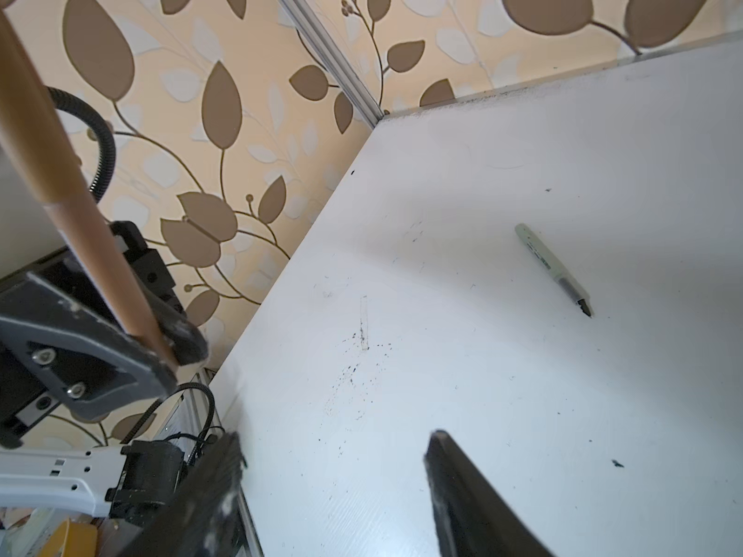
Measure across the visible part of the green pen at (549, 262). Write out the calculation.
Real size ≈ 11.1 cm
Edges: (516, 225), (587, 305)
Size in pixels = √((587 - 516)² + (305 - 225)²) = 107 px
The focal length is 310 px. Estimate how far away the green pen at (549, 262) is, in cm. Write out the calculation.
Depth = focal length × real size / size in pixels = 310 × 11.1 / 107 = 32.2 cm
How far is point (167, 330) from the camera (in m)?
0.13
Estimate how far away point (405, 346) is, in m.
0.39
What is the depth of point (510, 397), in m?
0.28
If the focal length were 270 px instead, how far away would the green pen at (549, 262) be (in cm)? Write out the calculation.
Depth = focal length × real size / size in pixels = 270 × 11.1 / 107 = 28.0 cm
